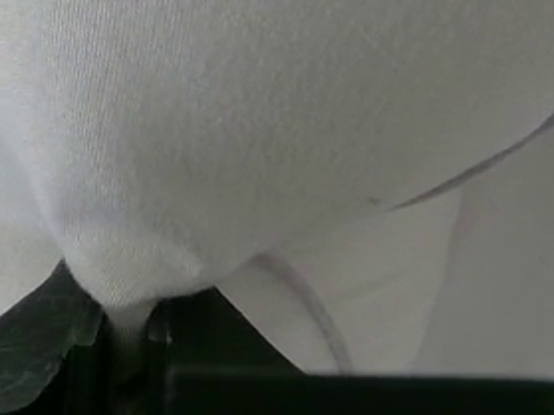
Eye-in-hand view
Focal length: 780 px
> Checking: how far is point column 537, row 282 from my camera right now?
The camera is 23.9 cm from point column 537, row 282.
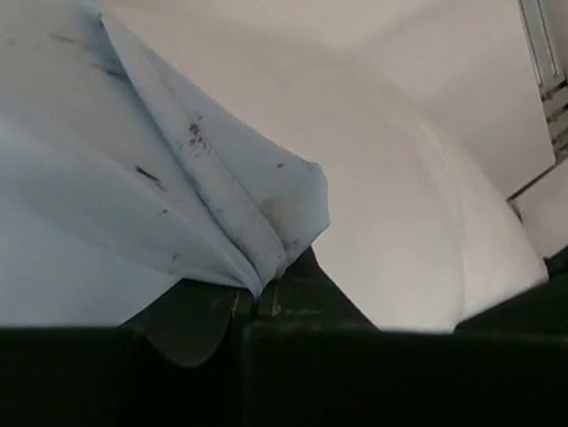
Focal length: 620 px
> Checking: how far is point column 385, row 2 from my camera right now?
The camera is 58.6 cm from point column 385, row 2.
